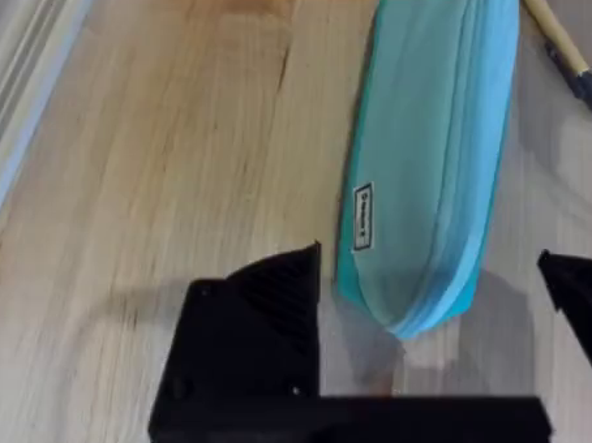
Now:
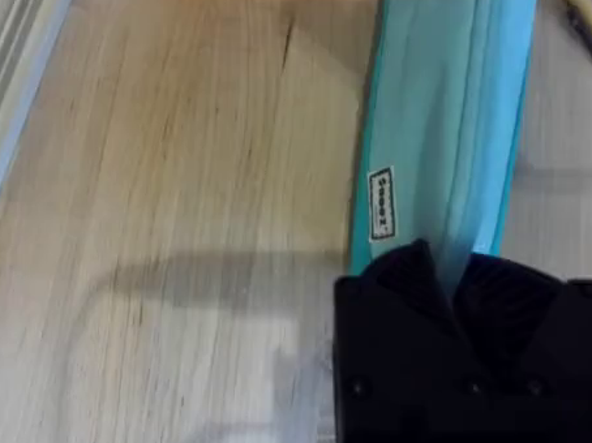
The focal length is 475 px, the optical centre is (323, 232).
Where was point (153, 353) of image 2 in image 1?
[146, 358]
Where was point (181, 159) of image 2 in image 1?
[180, 173]
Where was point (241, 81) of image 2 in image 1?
[239, 101]
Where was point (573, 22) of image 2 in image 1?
[550, 53]
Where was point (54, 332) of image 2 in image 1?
[51, 336]
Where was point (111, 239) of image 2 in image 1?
[110, 247]
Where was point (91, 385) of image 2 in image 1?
[85, 387]
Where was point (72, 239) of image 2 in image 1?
[72, 246]
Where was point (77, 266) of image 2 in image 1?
[76, 272]
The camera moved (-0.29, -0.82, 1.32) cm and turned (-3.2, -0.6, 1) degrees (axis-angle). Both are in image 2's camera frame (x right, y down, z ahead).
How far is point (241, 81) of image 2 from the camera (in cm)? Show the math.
Match in image 1: (239, 101)
Lens distortion: small
With the camera's turn undone = (239, 101) rotated by (3.2, 0.6, -1) degrees = (240, 74)
Shift in y = 74 − 81 = -7 px, too small to triangulate
Depth by eye ≈ 27.9 cm
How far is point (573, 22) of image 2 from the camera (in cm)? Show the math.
Match in image 1: (550, 53)
Lens distortion: small
With the camera's turn undone = (550, 53) rotated by (3.2, 0.6, -1) degrees = (558, 17)
Shift in x = 558 − 573 = -15 px
Pixels from centre = 558 − 323 = 235 px
Depth = (focal length × move right − pixels from centre × move ahead) / shift = (475 × (-0.29) − 235 × 1.32) / (-15) = (-137.75 − 310.2) / (-15) = -447.95 / (-15) = 29.9 cm
